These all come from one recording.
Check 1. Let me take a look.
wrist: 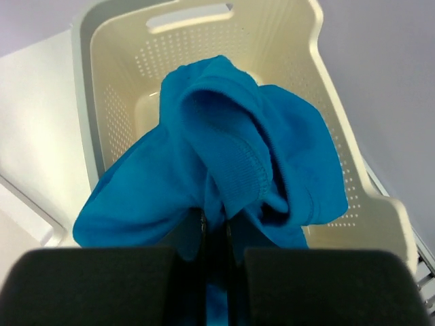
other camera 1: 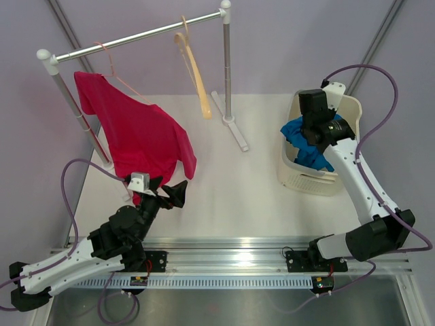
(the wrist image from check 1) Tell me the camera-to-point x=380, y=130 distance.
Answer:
Depth: 43.6 centimeters.
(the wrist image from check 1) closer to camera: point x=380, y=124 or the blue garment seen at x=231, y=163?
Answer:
It's the blue garment seen at x=231, y=163.
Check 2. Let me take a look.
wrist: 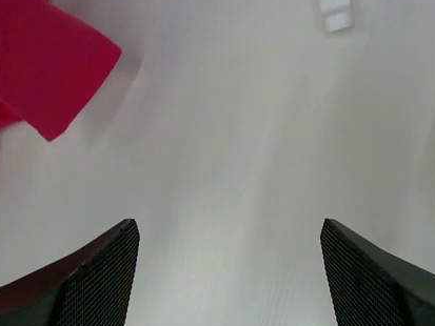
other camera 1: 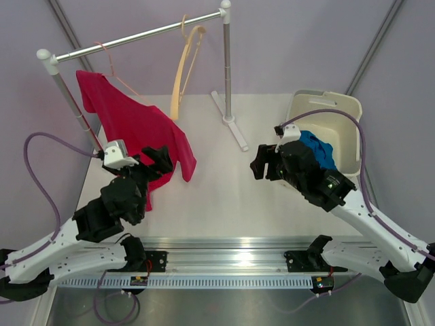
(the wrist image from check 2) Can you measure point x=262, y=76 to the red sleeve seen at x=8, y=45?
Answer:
~23.4 centimeters
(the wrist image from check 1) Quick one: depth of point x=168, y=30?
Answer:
Roughly 34.3 centimeters.
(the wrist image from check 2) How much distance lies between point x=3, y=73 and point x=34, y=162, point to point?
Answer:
That's roughly 16.4 centimeters.
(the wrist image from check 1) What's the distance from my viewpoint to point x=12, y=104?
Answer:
Its depth is about 43.8 centimeters.
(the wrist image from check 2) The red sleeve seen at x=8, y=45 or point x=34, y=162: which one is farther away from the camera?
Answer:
Probably point x=34, y=162.
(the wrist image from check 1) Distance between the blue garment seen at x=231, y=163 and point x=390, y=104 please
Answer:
Close to 39.6 centimeters.
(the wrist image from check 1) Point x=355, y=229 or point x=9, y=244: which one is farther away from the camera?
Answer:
I think point x=9, y=244.
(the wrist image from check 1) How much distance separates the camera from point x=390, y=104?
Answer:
I'd say 39.5 centimeters.
